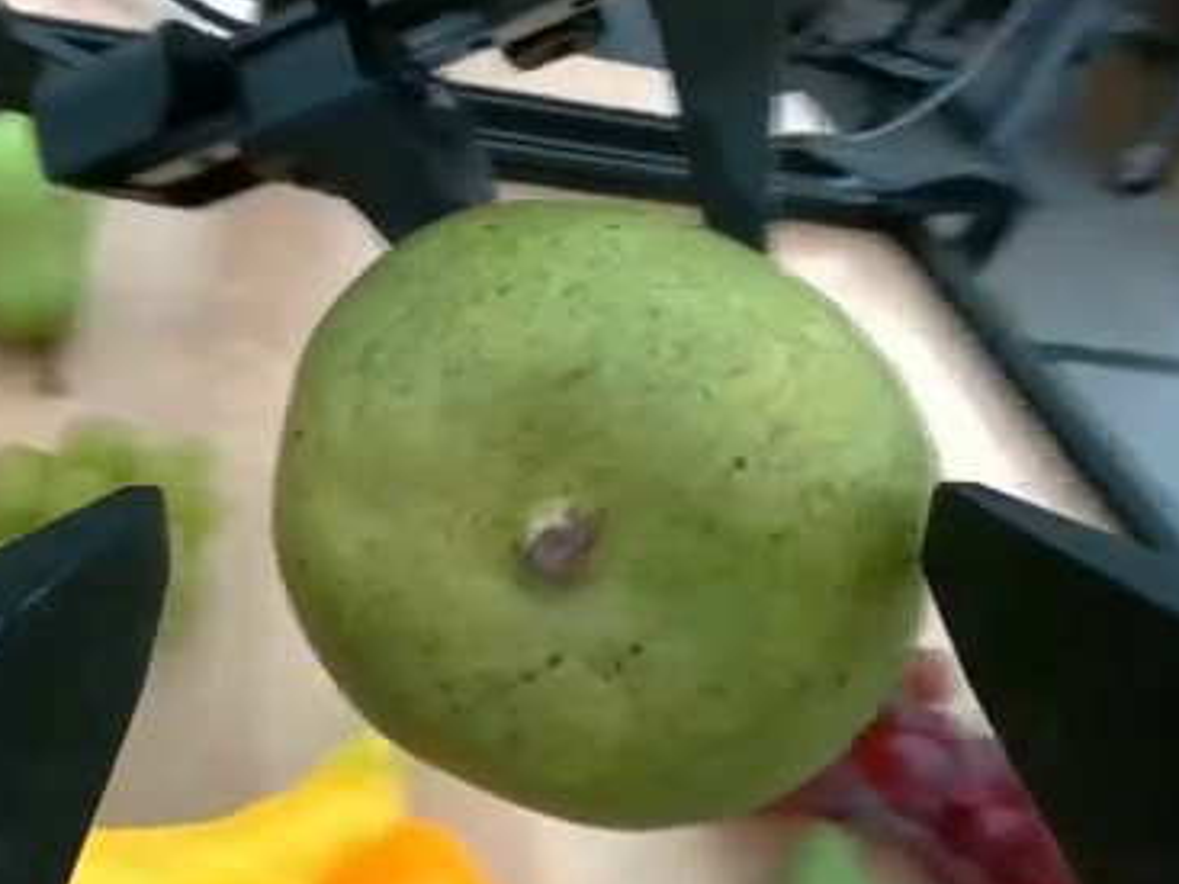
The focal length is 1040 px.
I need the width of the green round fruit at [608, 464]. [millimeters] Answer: It's about 77 millimeters across.
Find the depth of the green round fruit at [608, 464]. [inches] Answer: Its depth is about 4.3 inches.
